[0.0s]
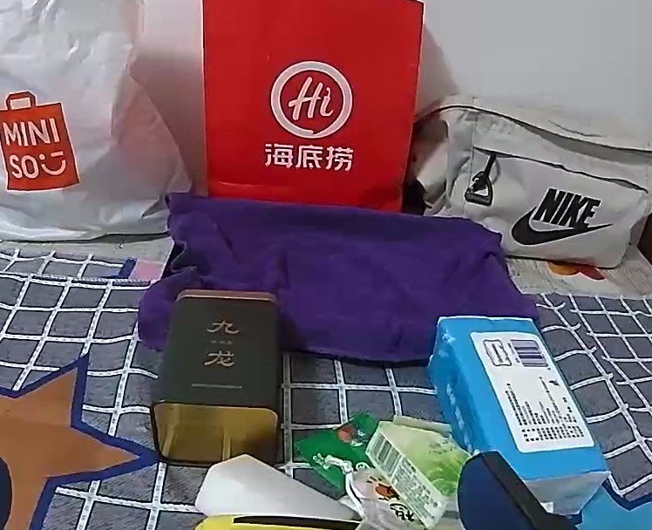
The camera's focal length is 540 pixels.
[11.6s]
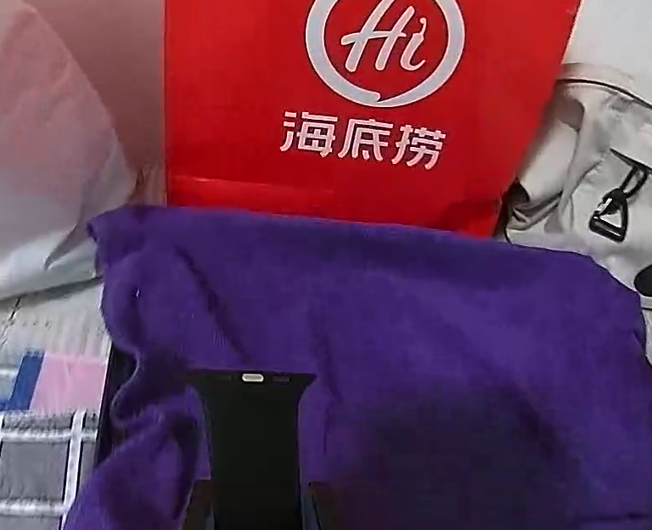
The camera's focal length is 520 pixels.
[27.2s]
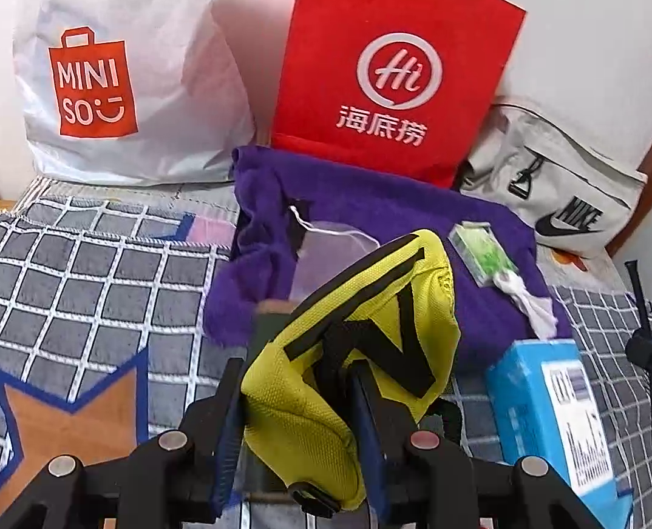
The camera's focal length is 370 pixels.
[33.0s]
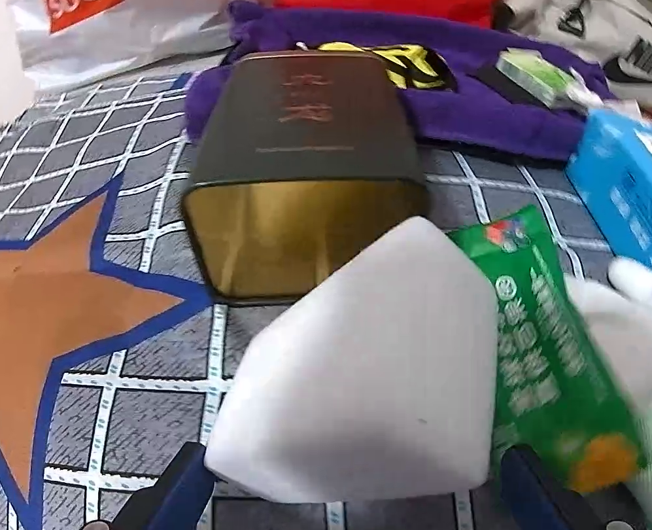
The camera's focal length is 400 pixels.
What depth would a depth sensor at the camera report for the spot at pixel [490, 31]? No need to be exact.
Maybe 14 inches.
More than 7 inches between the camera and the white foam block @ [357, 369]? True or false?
false
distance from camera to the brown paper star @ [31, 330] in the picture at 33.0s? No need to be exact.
Around 6 inches.
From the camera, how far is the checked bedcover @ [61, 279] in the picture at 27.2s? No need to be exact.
I'd say 10 inches.
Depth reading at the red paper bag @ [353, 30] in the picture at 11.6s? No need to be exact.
The depth is 10 inches.
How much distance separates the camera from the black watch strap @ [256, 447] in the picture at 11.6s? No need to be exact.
Its depth is about 4 inches.
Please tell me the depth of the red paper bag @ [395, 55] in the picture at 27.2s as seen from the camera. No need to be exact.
Roughly 13 inches.
